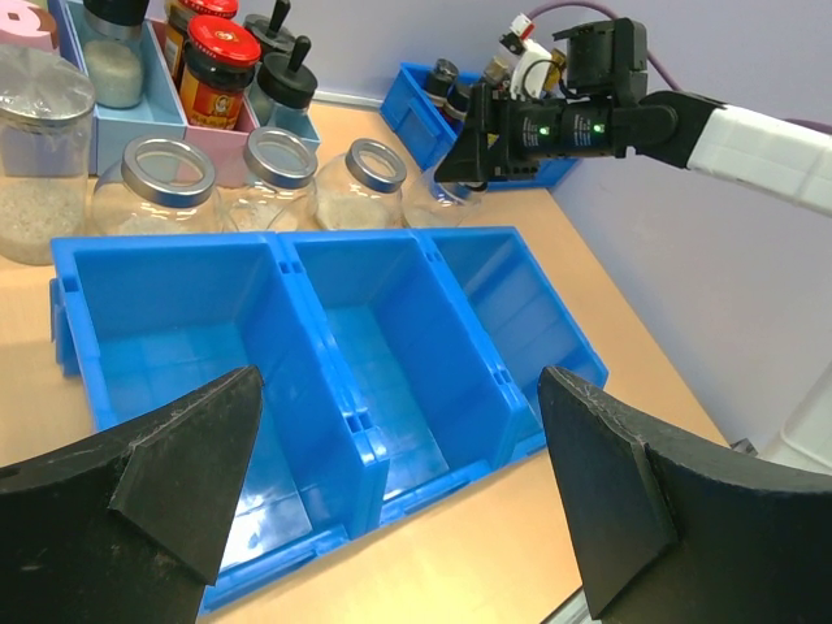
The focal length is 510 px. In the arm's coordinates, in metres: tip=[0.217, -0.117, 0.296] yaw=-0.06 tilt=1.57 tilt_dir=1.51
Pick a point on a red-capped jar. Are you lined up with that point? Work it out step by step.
Red-capped jar: at (220, 78)
Where the gripper would land if lowered vertically: (207, 576)
Gap right in the image: about -0.112 m, after correcting for the viewing angle (in raw pixels, the point is right of the landing spot)
Gap up in the image: about 0.395 m
Image right, in the arm's axes = (cos(yaw), sin(yaw)) = (cos(-0.06), sin(-0.06)) = (0.998, -0.060)
Image up, in the arm's axes = (-sin(yaw), cos(yaw)) = (0.060, 0.998)
Move = gap right * image right + gap up * image up = -0.112 * (0.998, -0.060) + 0.395 * (0.060, 0.998) = (-0.088, 0.401) m
Goal = tip + move = (0.217, -0.117) + (-0.088, 0.401) = (0.129, 0.284) m
Distance to move = sqrt((-0.088)^2 + 0.401^2) = 0.411 m
Lined up (within 0.02 m)? 0.411 >= 0.02, so no
